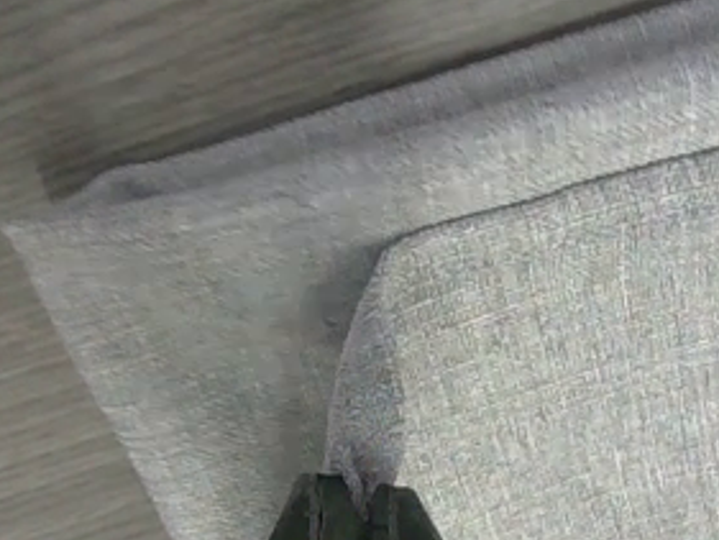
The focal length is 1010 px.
Measure the straight-line distance from the point at (x=280, y=254) to the point at (x=484, y=533). (in inches) No need to be exact.
The estimated distance from the point at (x=484, y=533) to the point at (x=280, y=254) is 3 inches.
What is the depth value of the point at (x=280, y=254), in inches? No need to be exact.
The depth of the point at (x=280, y=254) is 7 inches.
Length of the straight line joining the point at (x=484, y=451) and the point at (x=83, y=57), in inches? No need to be exact.
From the point at (x=484, y=451) to the point at (x=83, y=57) it is 4 inches.
